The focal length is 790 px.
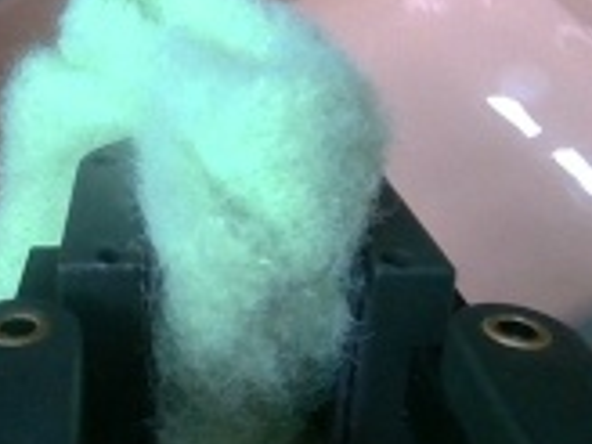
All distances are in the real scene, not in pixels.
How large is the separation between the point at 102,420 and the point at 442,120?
22.2 cm

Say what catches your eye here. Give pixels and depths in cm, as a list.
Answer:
- glove (211, 120): 8.6 cm

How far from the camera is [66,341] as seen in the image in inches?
2.59

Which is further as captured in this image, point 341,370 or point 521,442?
point 341,370

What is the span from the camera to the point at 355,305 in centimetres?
8.4

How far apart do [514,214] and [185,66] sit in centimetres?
19.1

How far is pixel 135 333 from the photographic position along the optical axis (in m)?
0.077

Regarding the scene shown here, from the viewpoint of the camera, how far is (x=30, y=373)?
0.061 meters

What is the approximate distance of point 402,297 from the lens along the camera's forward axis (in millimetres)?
81

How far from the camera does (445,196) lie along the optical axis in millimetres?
272

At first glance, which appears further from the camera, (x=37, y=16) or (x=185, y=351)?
(x=37, y=16)

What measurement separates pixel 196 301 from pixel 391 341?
0.78 inches

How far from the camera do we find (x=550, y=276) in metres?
0.254

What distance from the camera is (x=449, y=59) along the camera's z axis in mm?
292

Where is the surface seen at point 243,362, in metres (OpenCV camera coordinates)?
(-0.006, 0.014, 0.082)

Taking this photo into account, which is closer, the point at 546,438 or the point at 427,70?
the point at 546,438

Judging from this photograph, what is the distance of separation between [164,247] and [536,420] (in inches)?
1.46

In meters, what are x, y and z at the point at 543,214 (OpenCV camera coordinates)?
(0.074, -0.003, 0.262)
